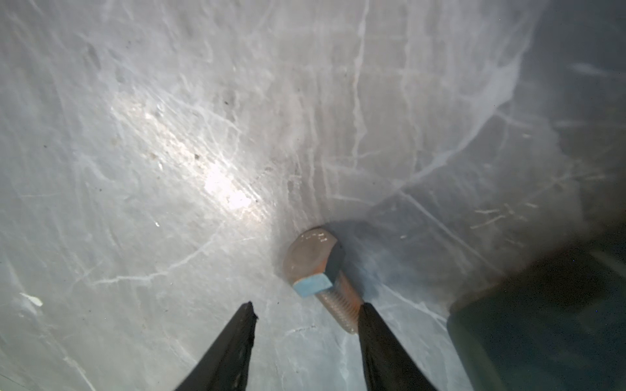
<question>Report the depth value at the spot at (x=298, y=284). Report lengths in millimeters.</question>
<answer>It's 80 millimeters away.</answer>
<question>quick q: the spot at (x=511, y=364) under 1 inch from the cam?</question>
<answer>No</answer>
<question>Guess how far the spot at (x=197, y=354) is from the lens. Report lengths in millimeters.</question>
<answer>Around 145 millimeters.</answer>
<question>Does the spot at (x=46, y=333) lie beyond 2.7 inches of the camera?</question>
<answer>Yes</answer>
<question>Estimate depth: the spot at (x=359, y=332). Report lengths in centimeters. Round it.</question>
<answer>Its depth is about 9 centimeters.</answer>
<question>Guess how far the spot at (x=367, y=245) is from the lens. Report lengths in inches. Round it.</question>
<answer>4 inches from the camera.</answer>
